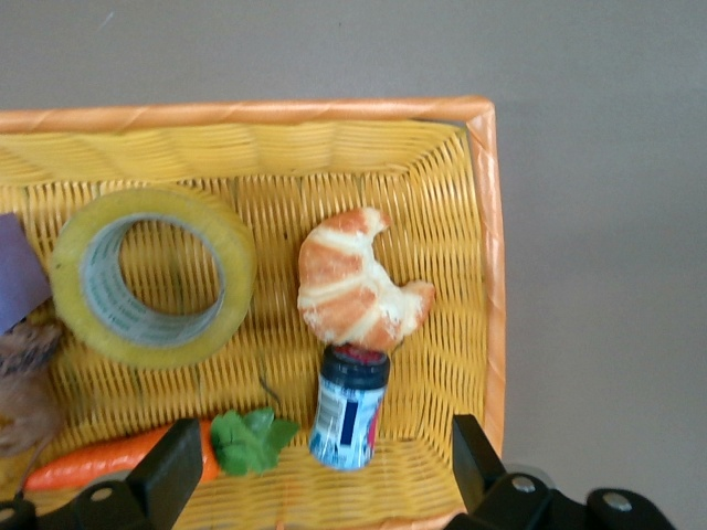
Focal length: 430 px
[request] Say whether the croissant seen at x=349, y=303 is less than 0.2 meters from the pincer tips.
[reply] yes
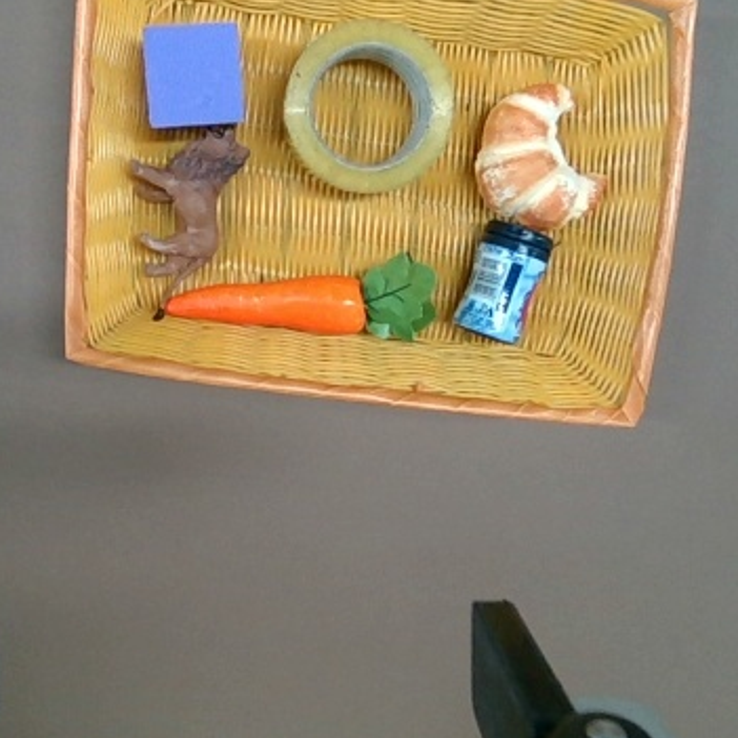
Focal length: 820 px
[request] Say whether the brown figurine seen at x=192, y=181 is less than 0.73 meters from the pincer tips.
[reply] yes
